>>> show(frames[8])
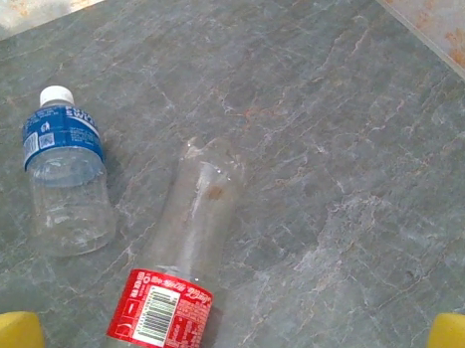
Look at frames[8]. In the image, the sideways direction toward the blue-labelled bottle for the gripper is left.
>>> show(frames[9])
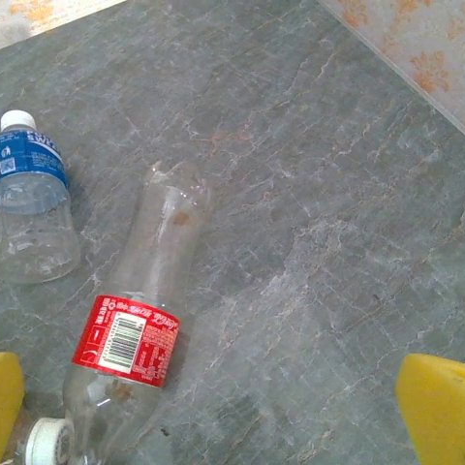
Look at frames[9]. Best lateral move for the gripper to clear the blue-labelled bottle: right.
